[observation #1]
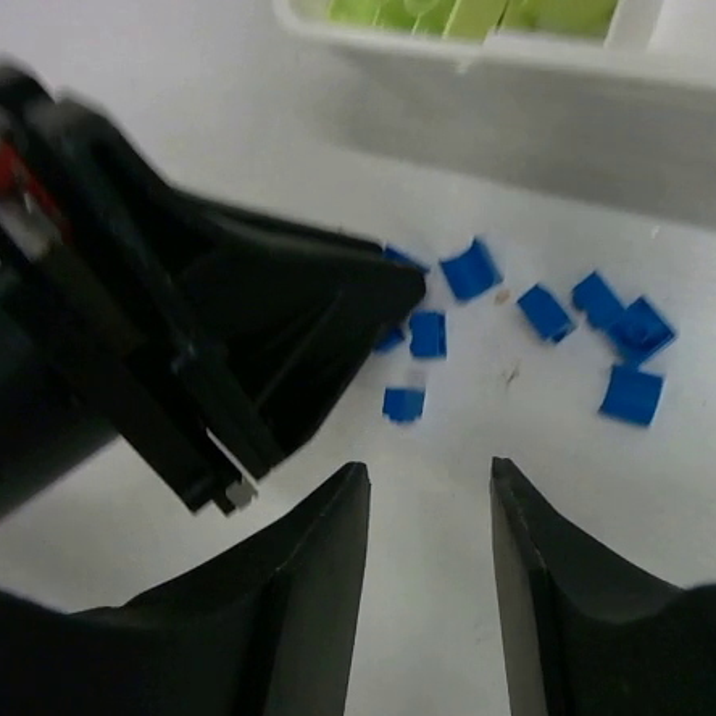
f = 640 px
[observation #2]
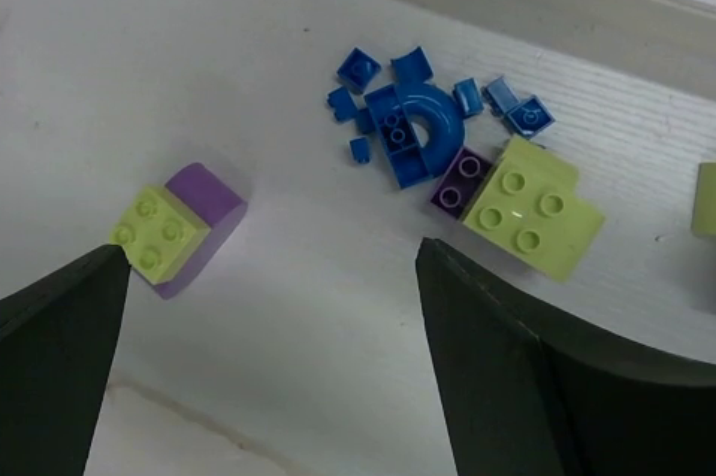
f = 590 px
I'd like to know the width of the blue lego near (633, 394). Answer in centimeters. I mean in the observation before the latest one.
1.6
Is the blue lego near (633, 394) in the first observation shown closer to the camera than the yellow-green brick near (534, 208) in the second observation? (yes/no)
Yes.
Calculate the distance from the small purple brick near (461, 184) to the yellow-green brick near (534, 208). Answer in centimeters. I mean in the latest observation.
4.8
